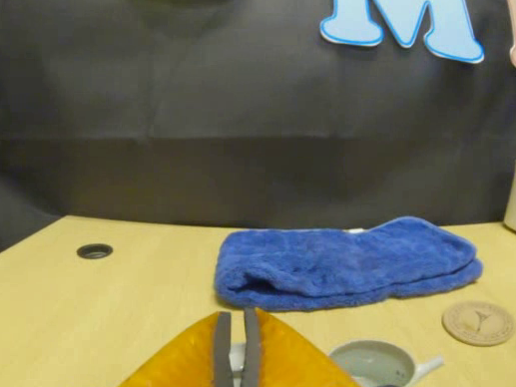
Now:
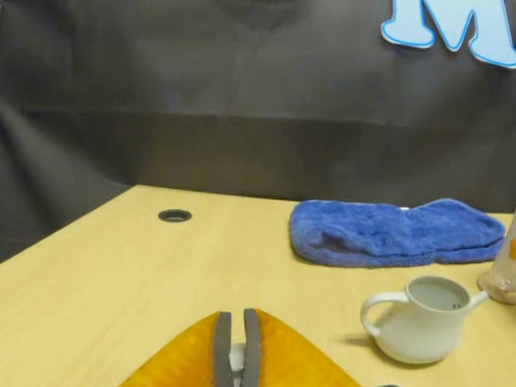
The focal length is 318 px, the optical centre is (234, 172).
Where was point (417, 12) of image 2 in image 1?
[362, 6]
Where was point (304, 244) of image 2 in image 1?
[224, 288]
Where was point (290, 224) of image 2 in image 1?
[218, 260]
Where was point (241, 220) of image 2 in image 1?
[165, 255]
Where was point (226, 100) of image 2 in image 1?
[147, 119]
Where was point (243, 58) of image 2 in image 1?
[163, 71]
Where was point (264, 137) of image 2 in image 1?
[192, 158]
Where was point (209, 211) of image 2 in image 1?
[133, 245]
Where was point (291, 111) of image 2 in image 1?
[220, 127]
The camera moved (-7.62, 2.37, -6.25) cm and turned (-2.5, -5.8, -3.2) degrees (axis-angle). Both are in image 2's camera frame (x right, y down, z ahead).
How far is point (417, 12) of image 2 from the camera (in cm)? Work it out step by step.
Same point in image 1: (362, 6)
Lens distortion: too large to triangulate
Depth ≈ 52.1 cm
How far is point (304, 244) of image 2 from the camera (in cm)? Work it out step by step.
Same point in image 1: (224, 288)
Lens distortion: too large to triangulate
Depth ≈ 40.4 cm
